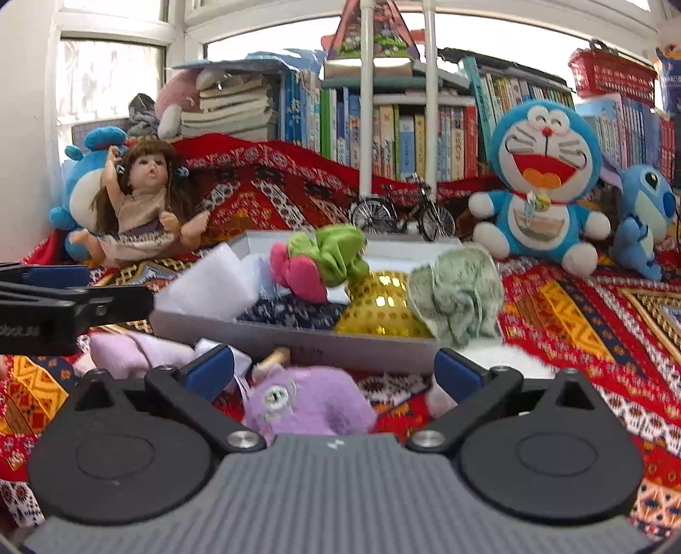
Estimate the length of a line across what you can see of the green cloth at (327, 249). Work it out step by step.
Real size ~ 5.2 cm
Opposite edges: (322, 227), (336, 286)
Size in pixels = sqrt((336 - 322)**2 + (286 - 227)**2) = 61 px
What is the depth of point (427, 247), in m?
0.402
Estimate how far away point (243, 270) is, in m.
0.256
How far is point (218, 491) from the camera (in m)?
0.040
